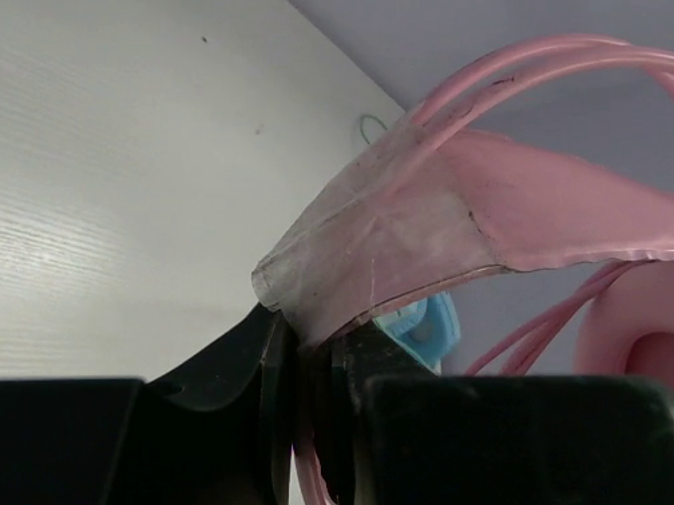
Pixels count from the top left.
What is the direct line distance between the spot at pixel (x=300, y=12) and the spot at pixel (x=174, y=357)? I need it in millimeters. 456 mm
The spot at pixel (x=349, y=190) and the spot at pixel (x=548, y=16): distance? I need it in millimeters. 668 mm
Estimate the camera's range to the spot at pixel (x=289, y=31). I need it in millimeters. 612 mm
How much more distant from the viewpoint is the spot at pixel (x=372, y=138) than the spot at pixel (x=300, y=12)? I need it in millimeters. 109 mm
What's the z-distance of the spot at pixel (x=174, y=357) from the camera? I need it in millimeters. 417 mm
